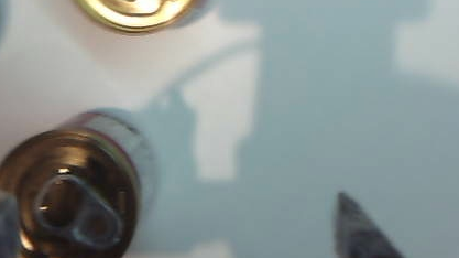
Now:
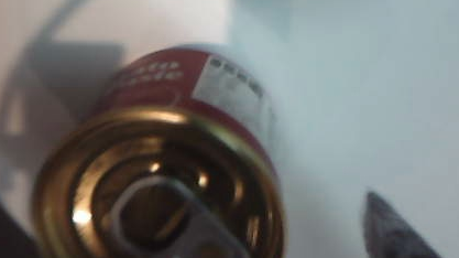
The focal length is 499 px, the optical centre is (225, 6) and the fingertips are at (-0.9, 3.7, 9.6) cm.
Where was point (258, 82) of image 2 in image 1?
[135, 128]
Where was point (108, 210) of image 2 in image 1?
[32, 202]
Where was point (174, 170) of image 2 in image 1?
[73, 171]
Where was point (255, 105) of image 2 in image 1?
[130, 137]
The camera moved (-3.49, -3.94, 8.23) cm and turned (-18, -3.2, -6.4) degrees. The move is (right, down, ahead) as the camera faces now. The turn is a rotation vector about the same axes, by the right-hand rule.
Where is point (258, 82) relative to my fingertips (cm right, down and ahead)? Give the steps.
Match in image 1: (135, 128)
Lens distortion: small
With the camera's turn undone = (135, 128) rotated by (18, 3.2, 6.4) degrees = (161, -40)
Parallax in y = -40 - 82 = -122 px
Pixels from centre = -40 - 6 = -46 px
Depth = (focal length · move down - pixels from centre · move ahead) / parallax = (499 · (-3.94) - (-46) · 8.23) / (-122) = (-1966.06 - (-378.58)) / (-122) = -1587.48 / (-122) = 13.0 cm
Right of the camera = (x - centre x) · depth / focal length = (258 - 225) · 13.0 / 499 = 0.9 cm
Down from the camera = (y - centre y) · depth / focal length = (82 - 6) · 13.0 / 499 = 2.0 cm
Offset = (right, down, depth) - fingertips = (0.9, 2.0, 13.0) - (-0.9, 3.7, 9.6) = (1.8, -1.7, 3.4) cm
Between the fingers? no
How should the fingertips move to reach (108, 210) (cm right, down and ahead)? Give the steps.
Match in image 1: (32, 202)
Lens distortion: small
With the camera's turn undone = (32, 202) rotated by (18, 3.2, 6.4) degrees = (64, 15)
Parallax in y = 15 - 210 = -195 px
Pixels from centre = 15 - 6 = 9 px
Depth = (focal length · move down - pixels from centre · move ahead) / parallax = (499 · (-3.94) - 9 · 8.23) / (-195) = (-1966.06 - 74.07) / (-195) = -2040.13 / (-195) = 10.5 cm
Right of the camera = (x - centre x) · depth / focal length = (108 - 225) · 10.5 / 499 = -2.5 cm
Down from the camera = (y - centre y) · depth / focal length = (210 - 6) · 10.5 / 499 = 4.3 cm
Offset = (right, down, depth) - fingertips = (-2.5, 4.3, 10.5) - (-0.9, 3.7, 9.6) = (-1.6, 0.6, 0.9) cm
Between the fingers? yes
